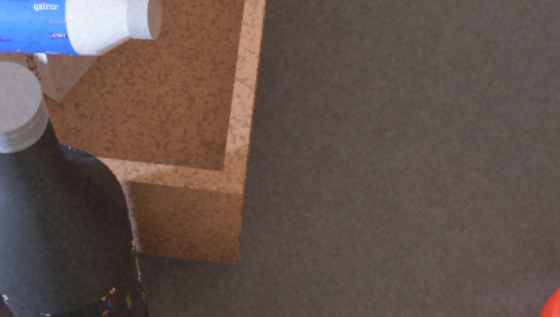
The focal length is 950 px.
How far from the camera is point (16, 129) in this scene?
0.346m

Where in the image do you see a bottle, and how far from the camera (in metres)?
(53, 11), 0.564 metres

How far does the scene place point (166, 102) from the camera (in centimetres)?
69.4

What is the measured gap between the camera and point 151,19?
57.4 centimetres

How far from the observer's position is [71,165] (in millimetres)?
414

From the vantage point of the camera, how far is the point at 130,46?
71.2 centimetres

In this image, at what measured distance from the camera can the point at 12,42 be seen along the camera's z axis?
580mm

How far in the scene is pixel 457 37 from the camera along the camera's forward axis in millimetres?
740
